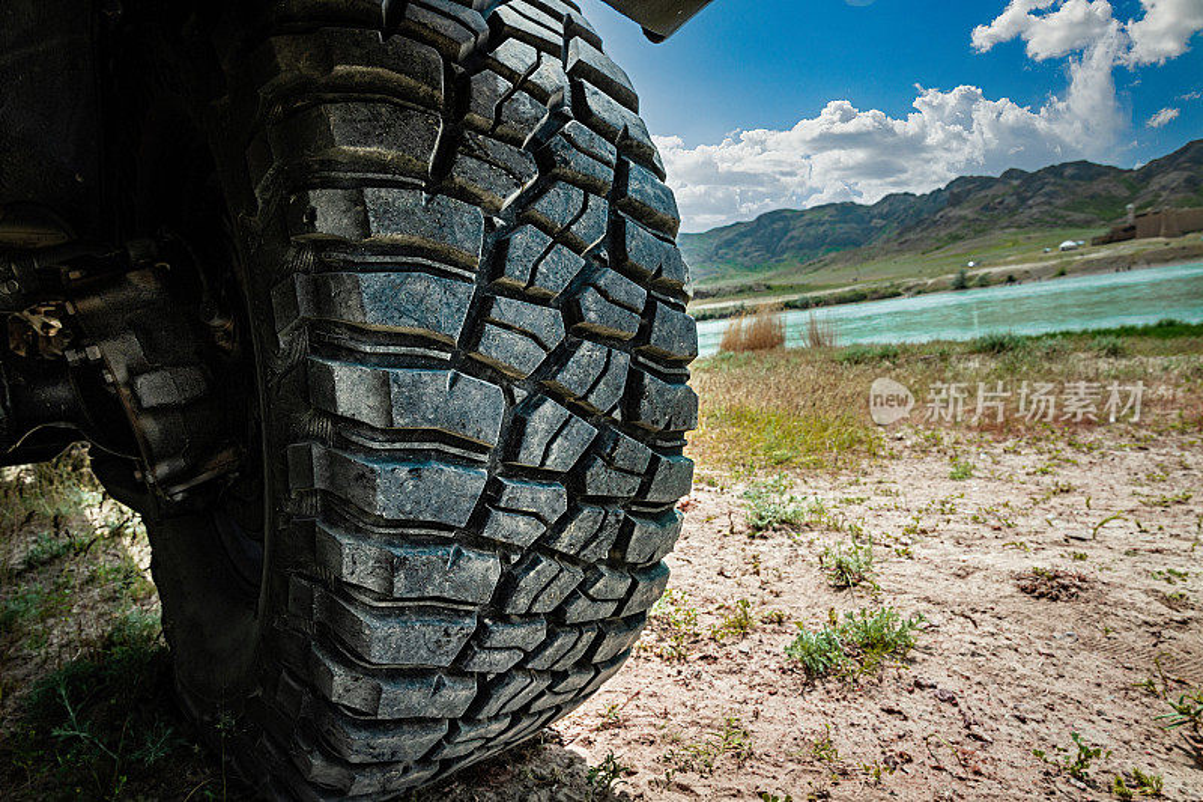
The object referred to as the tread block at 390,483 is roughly 9 centimeters long.
